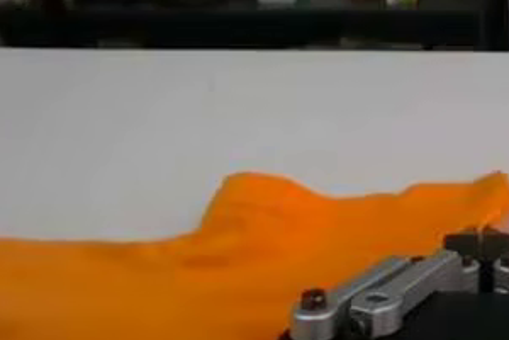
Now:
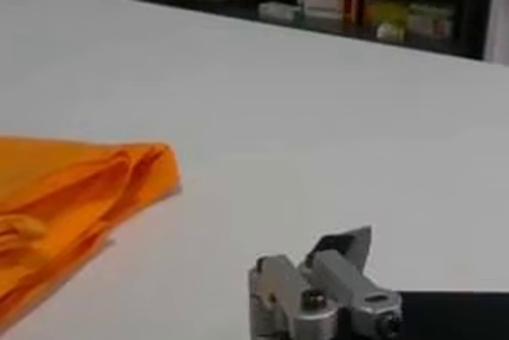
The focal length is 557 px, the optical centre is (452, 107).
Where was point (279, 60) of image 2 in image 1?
[154, 116]
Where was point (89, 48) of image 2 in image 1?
out of view
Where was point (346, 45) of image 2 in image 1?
[265, 65]
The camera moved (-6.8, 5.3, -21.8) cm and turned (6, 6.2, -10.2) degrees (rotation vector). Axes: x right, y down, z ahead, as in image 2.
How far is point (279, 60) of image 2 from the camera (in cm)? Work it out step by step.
In image 1: (154, 116)
Lens distortion: small
With the camera's turn undone = (154, 116) rotated by (-6, -6.2, 10.2) degrees = (69, 115)
Disparity in x = 69 - 279 = -210 px
Pixels from centre = 69 - 452 = -383 px
Depth = (focal length * move right - pixels from centre * move ahead) / disparity = (557 * (-6.8) - (-383) * (-21.8)) / (-210) = (-3787.6 - 8349.4) / (-210) = -12137 / (-210) = 57.8 cm
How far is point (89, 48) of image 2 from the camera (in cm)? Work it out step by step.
In image 1: out of view, so can't triangulate
Depth by eye: about 54.9 cm
